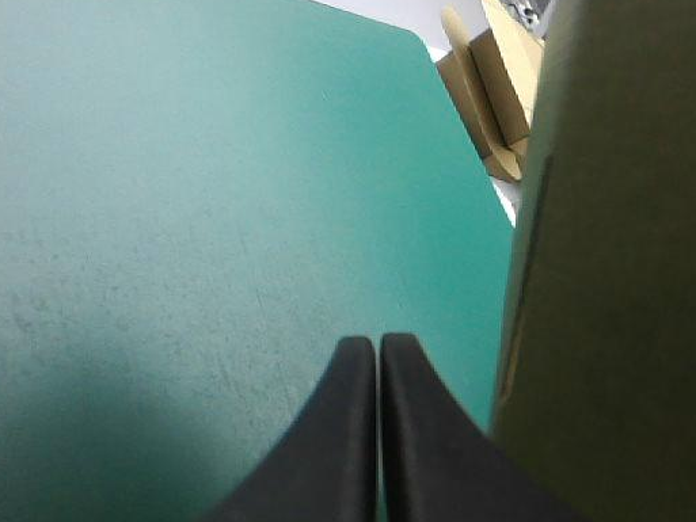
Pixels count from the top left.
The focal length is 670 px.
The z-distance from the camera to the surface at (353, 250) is 0.625 m.
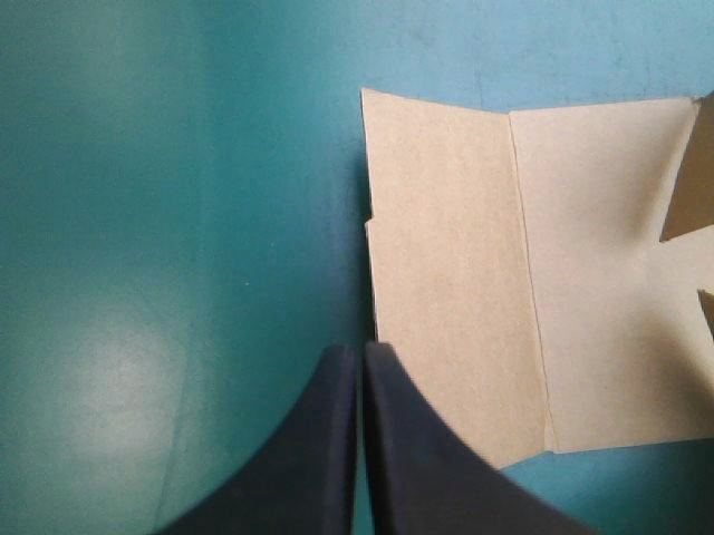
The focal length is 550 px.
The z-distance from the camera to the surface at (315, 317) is 0.292 m.
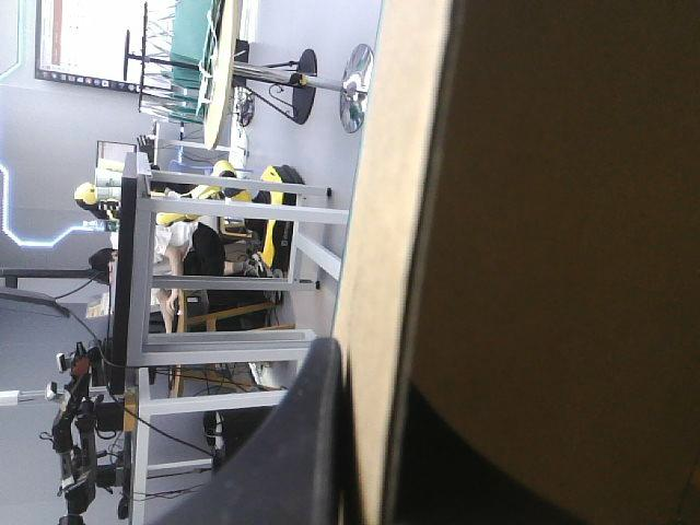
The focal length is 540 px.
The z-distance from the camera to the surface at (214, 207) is 2.099 m.
